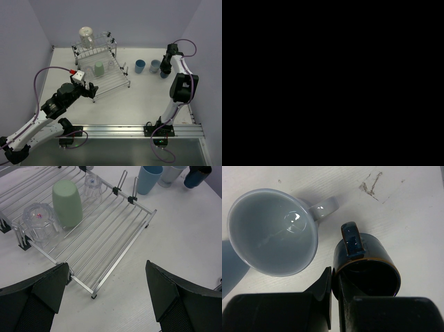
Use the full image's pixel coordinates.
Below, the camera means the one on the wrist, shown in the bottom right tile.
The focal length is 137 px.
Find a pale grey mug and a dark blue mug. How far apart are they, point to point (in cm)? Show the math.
Pale grey mug: pixel (272, 231), depth ≈ 17.1 cm
Dark blue mug: pixel (371, 269), depth ≈ 17.2 cm
Gap in the image plane ≈ 13.3 cm
Depth gap = 17.2 - 17.1 = 0.1 cm
Distance = √(gap in the image plane² + depth gap²) = √(13.3² + 0.1²) = 13.3 cm
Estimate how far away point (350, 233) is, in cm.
12.0
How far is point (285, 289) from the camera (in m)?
0.28
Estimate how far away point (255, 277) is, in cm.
26.5
